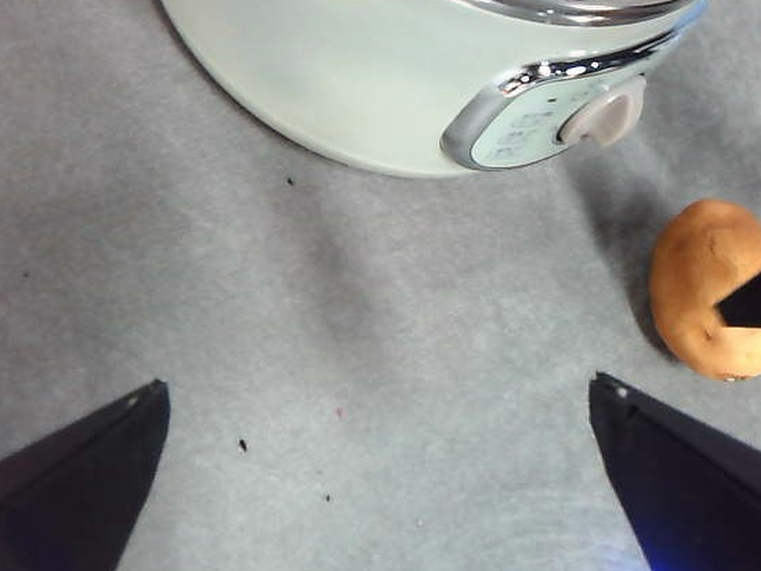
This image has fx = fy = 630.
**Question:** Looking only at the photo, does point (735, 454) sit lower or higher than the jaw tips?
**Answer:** lower

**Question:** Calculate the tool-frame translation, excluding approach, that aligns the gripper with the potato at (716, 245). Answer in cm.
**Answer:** right 16.6; down 2.6

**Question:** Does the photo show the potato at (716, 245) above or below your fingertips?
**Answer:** above

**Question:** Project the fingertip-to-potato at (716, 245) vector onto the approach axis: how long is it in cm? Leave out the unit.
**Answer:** 18.2

